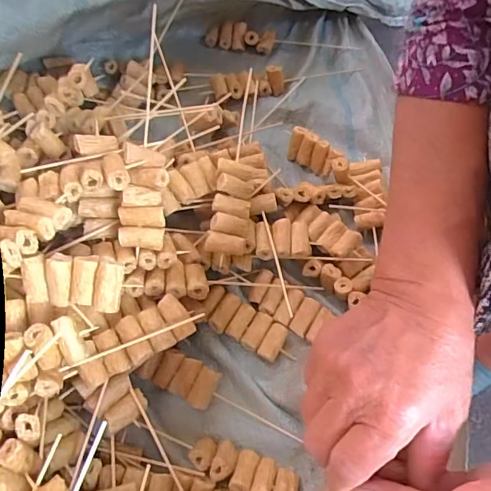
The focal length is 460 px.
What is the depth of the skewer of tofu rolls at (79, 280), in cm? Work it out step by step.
Endpoints: (21, 274), (125, 286)
Real span ≈ 7.9 cm
Span in the image = √((125 − 21)² + (286 − 274)²) = 105 px
Distance = focal length × real span ÷ span in the image = 460 × 7.9 ÷ 105 = 34.6 cm
